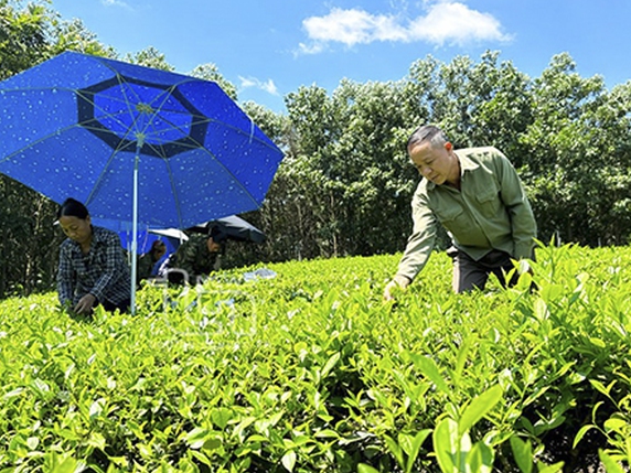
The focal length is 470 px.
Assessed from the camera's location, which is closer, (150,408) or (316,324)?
(150,408)

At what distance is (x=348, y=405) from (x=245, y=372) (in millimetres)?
358

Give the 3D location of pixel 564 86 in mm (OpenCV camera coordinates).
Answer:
(11213, -6757, 20533)

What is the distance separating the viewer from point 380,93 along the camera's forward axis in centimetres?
2200

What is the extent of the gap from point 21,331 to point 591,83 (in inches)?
952

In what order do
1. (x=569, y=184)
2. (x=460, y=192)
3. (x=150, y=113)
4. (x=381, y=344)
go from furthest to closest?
(x=569, y=184)
(x=150, y=113)
(x=460, y=192)
(x=381, y=344)

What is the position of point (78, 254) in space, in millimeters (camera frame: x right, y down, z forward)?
(-1830, 137, 3717)

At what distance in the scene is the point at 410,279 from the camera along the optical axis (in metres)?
2.65

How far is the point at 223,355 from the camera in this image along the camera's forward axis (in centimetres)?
161

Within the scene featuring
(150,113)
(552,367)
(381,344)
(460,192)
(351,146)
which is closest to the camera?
(552,367)

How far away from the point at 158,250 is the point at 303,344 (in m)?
6.17

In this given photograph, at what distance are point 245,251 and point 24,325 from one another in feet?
72.0

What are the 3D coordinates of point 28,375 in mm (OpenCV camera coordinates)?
(-939, 455, 1578)

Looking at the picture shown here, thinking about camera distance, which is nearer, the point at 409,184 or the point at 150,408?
the point at 150,408

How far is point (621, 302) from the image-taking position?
1.36 m

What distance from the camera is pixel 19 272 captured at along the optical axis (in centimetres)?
1746

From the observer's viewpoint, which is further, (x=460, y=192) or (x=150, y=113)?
(x=150, y=113)

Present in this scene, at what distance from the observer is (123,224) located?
5.25 metres

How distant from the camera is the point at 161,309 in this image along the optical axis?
391 centimetres

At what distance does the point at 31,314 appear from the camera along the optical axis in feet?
11.5

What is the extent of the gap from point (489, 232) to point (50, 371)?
2480 mm

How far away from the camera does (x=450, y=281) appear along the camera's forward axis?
169 inches

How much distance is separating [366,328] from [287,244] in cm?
2418
